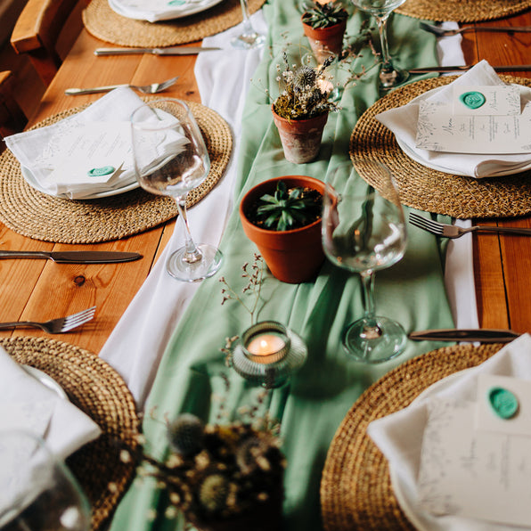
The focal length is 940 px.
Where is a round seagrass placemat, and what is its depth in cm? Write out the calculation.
Pixel: (169, 29)
Edges: (91, 33), (261, 5)
Size in the image = √((261 - 91)² + (33 - 5)²) = 172 px
Actual size ≈ 32.1 cm
Depth = focal length · actual size / size in the image = 940 · 32.1 / 172 = 175.4 cm
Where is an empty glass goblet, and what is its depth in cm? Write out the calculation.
Pixel: (365, 252)
Edges: (348, 163), (378, 360)
Size in the image = √((378 - 348)² + (360 - 163)²) = 199 px
Actual size ≈ 22.3 cm
Depth = focal length · actual size / size in the image = 940 · 22.3 / 199 = 105.3 cm
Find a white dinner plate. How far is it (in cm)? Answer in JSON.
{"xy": [508, 171], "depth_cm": 128.9}
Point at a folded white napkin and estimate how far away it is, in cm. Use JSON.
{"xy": [478, 159], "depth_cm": 129.4}
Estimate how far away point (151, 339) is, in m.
1.174
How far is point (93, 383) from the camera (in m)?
1.131
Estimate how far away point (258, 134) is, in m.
1.444
